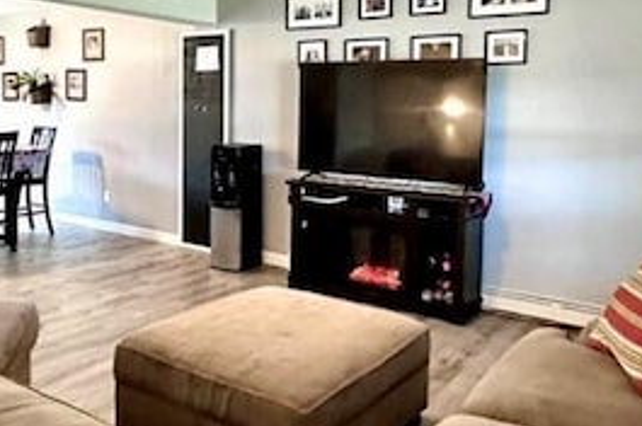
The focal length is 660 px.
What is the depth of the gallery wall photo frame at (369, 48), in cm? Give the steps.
Endpoints: (344, 50), (390, 49)
True span ≈ 28.9 cm
Span in the image = √((390 − 344)² + (50 − 49)²) = 46 px
Depth = focal length × true span ÷ span in the image = 660 × 28.9 ÷ 46 = 414.7 cm
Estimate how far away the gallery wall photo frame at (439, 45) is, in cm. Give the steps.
Endpoints: (409, 47), (461, 46)
True span ≈ 31.0 cm
Span in the image = √((461 − 409)² + (47 − 46)²) = 52 px
Depth = focal length × true span ÷ span in the image = 660 × 31.0 ÷ 52 = 393.5 cm
